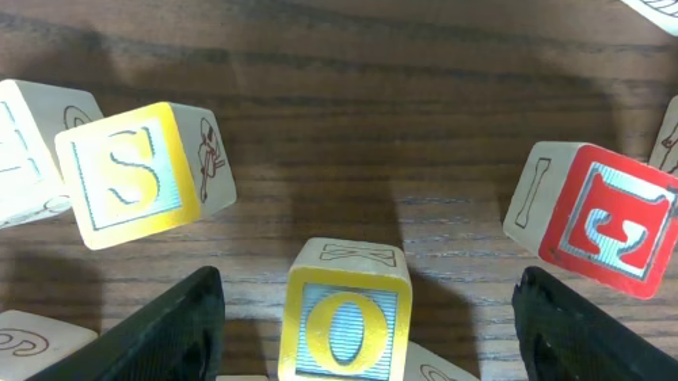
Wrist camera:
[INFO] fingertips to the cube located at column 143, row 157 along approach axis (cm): 2.1
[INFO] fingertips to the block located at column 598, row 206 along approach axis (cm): 1.5
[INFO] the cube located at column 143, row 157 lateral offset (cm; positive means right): -5.2
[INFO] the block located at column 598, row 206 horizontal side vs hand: right
